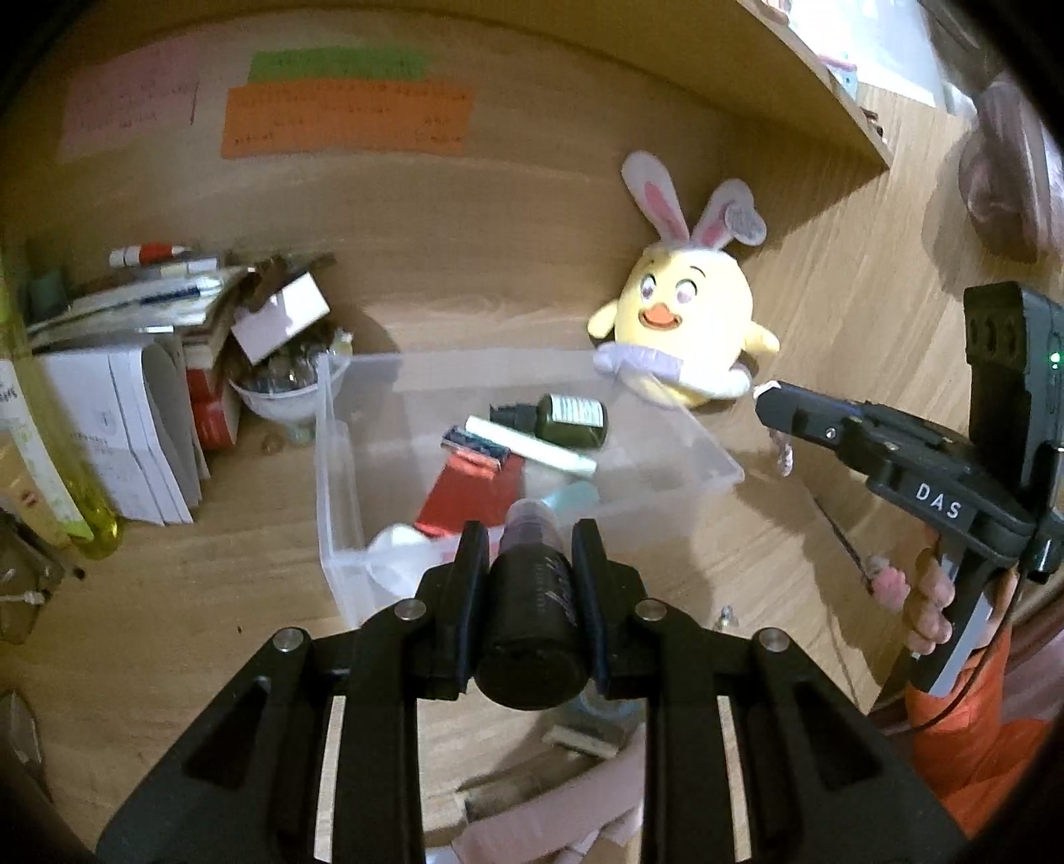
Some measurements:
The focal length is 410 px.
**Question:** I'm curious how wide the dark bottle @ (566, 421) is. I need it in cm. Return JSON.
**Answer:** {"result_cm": 3.8}

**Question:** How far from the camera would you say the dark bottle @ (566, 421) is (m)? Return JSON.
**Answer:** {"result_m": 0.319}

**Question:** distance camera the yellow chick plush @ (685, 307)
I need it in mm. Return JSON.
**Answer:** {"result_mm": 363}

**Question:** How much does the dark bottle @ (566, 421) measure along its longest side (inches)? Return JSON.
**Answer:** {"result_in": 3.7}

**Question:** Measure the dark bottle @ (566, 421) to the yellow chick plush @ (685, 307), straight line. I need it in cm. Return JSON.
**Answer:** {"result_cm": 17.0}

